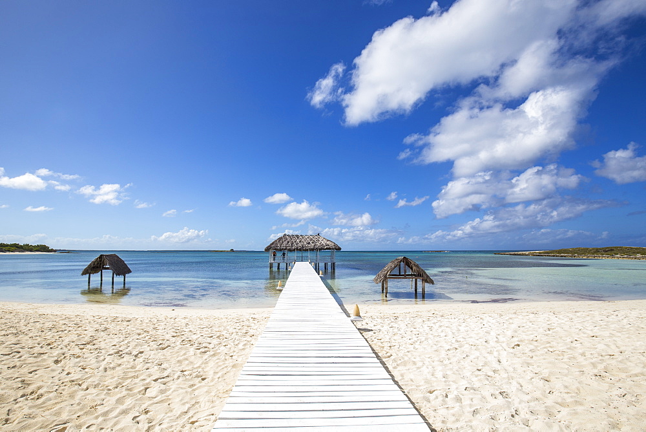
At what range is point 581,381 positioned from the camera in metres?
5.11

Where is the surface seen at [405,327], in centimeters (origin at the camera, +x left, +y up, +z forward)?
(-236, -319, 862)

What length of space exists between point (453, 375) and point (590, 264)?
55.8 meters

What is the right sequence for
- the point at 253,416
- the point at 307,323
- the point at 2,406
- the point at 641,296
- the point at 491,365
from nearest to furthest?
1. the point at 253,416
2. the point at 2,406
3. the point at 491,365
4. the point at 307,323
5. the point at 641,296

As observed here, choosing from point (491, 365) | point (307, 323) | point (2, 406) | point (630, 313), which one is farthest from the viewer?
point (630, 313)

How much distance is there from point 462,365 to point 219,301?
11.9 m

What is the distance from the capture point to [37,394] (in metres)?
4.53

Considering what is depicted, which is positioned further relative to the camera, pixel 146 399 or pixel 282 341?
pixel 282 341

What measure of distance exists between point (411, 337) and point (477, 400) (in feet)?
10.2

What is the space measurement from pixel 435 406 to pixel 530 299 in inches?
584

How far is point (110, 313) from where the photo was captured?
1084cm

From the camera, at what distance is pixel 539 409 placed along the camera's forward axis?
434 centimetres

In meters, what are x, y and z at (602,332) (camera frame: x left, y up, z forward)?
(-7.14, -2.98, 7.70)

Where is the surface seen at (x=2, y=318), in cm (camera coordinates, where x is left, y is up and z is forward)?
(929, -297, 875)

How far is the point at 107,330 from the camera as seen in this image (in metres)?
7.91

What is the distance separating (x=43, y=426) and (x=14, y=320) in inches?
277

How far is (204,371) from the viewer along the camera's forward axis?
554cm

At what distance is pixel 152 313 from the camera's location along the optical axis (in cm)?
1094

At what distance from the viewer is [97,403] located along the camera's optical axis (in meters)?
4.38

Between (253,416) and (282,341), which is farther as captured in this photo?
(282,341)

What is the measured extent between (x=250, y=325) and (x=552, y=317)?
9326 mm

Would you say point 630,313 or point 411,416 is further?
point 630,313

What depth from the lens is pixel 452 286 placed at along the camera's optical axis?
21062mm
